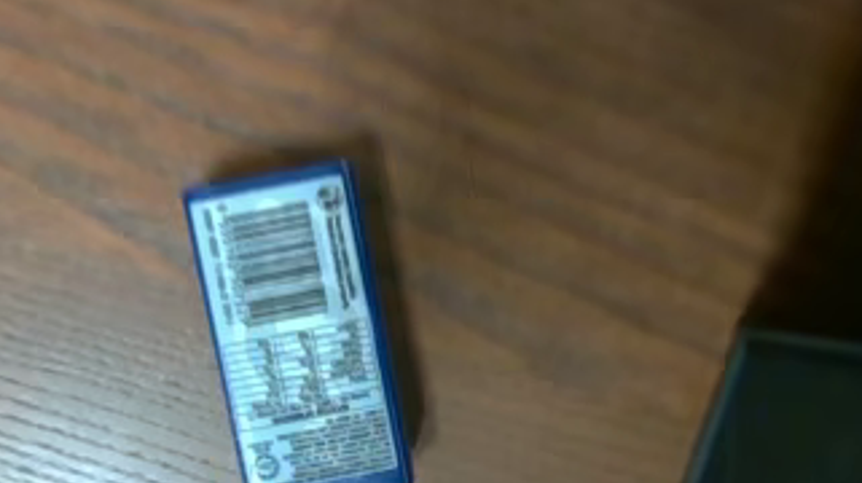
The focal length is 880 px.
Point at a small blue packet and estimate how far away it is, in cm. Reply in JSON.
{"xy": [277, 221], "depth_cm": 19.5}
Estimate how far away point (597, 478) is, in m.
0.228
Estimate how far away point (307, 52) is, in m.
0.214
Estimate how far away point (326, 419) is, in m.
0.199
